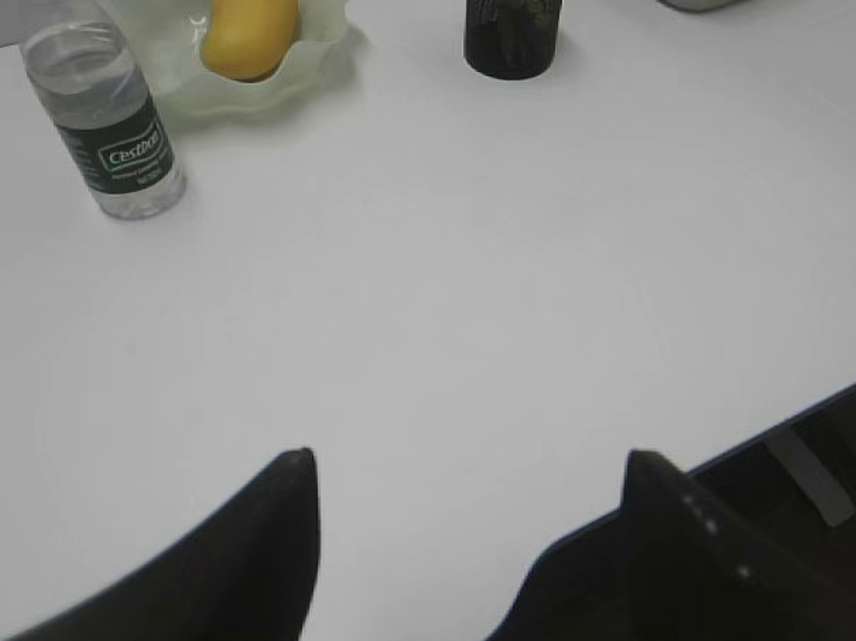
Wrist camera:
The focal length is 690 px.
The estimated depth of the dark green label at (120,146) from the camera is 42.0 cm.
The left-right offset of the dark green label at (120,146) with respect to the end effector is 20.3 cm to the left.
